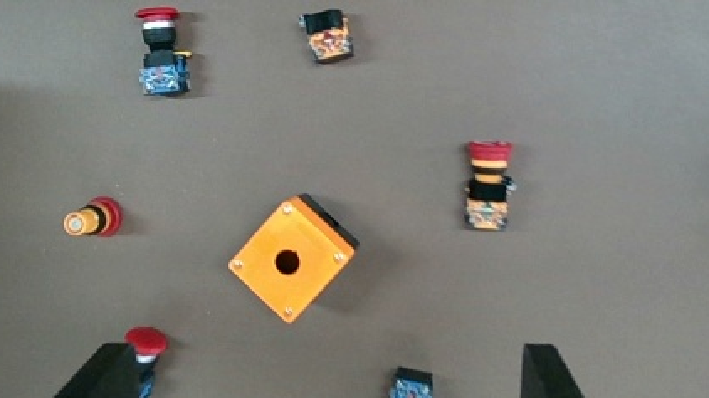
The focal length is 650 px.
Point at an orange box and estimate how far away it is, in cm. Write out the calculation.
Position in the image: (299, 251)
Endpoints: (262, 226), (325, 284)
Span in pixels = sqrt((325 - 262)**2 + (284 - 226)**2) = 86 px
Physical span ~ 7.1 cm
Depth = focal length * physical span / span in pixels = 650 * 7.1 / 86 = 53.7 cm
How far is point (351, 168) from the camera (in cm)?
59.7
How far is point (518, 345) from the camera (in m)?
0.584
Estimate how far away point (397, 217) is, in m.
0.593
